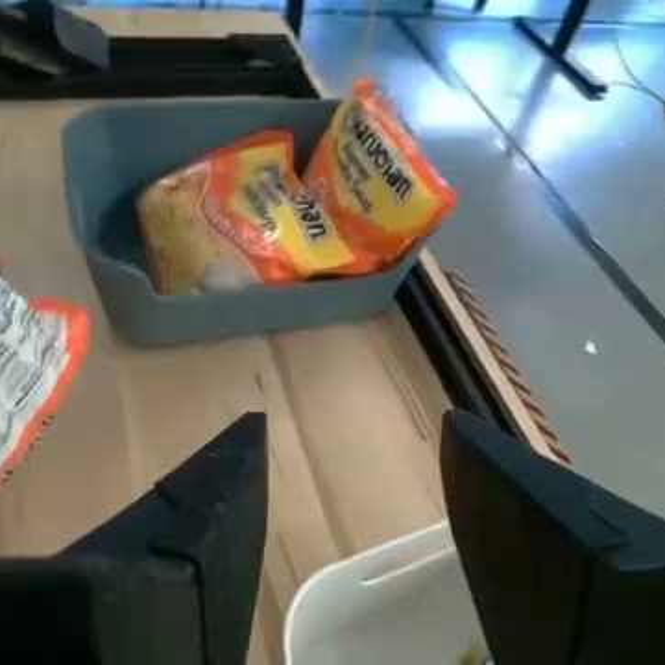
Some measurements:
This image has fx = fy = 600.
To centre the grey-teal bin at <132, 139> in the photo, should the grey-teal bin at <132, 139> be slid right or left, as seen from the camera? right
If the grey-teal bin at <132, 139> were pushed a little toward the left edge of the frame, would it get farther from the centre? yes
